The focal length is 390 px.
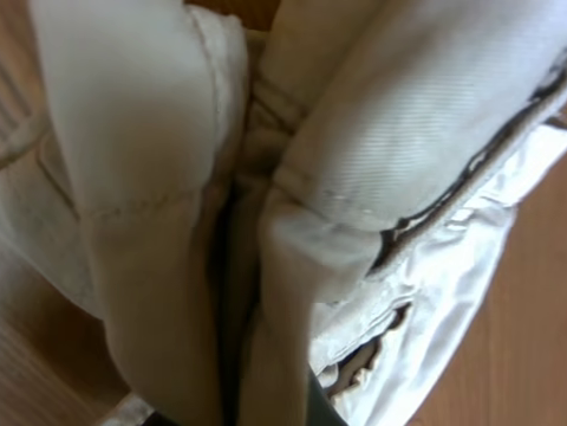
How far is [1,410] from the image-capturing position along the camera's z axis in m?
0.17

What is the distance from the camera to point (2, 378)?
169 millimetres

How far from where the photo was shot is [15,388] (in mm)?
175

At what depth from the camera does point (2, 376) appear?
0.17m

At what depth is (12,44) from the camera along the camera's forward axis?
0.12m

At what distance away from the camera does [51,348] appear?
175mm

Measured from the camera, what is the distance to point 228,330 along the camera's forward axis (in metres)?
0.10

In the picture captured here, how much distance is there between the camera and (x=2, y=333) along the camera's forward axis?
0.529 feet
